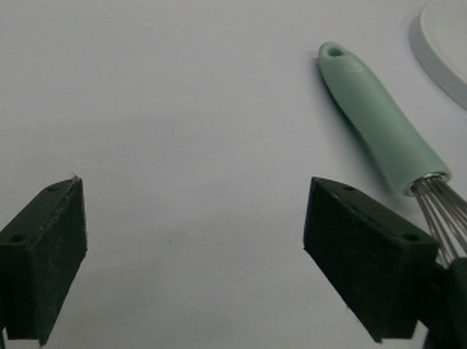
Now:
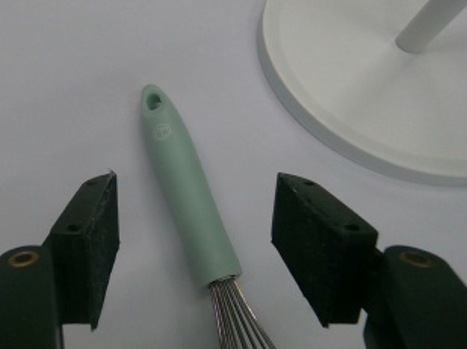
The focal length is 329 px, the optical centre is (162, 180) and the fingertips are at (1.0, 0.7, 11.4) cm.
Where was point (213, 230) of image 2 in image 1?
[411, 139]
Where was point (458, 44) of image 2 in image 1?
out of view
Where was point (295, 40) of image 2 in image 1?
[451, 39]
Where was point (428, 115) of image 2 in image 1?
out of view
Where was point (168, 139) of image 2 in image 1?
[359, 73]
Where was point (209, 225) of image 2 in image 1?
[406, 135]
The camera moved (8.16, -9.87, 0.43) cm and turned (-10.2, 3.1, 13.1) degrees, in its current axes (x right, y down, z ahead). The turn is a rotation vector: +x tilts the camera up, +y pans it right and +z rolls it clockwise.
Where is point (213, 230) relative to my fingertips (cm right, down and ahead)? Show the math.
Same point in image 1: (411, 139)
Lens distortion: small
With the camera's turn undone = (411, 139) rotated by (10.2, -3.1, -13.1) degrees = (374, 25)
Disparity in y = 25 - 230 = -205 px
Pixels from centre = 25 - 180 = -155 px
Depth = (focal length * move down - pixels from centre * move ahead) / disparity = (329 * (-9.87) - (-155) * 0.43) / (-205) = (-3247.23 - (-66.65)) / (-205) = -3180.58 / (-205) = 15.5 cm
Right of the camera = (x - centre x) * depth / focal length = (213 - 162) * 15.5 / 329 = 2.4 cm
Down from the camera = (y - centre y) * depth / focal length = (230 - 180) * 15.5 / 329 = 2.4 cm
From the fingertips = (right, down, depth) - fingertips = (2.4, 2.4, 15.5) - (1.0, 0.7, 11.4) = (1.4, 1.7, 4.1) cm
If I closed now, would that point be between the fingertips? no
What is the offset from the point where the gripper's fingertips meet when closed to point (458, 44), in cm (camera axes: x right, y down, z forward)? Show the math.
Same point in image 1: out of view, so can't triangulate
Depth ~ 23.4 cm
Right of the camera ~ 21.3 cm
Down from the camera ~ -9.7 cm
From the fingertips = (right, down, depth) - fingertips = (21.3, -9.7, 23.4) - (1.0, 0.7, 11.4) = (20.3, -10.4, 12.0) cm
If I closed now, would that point be between the fingertips? no
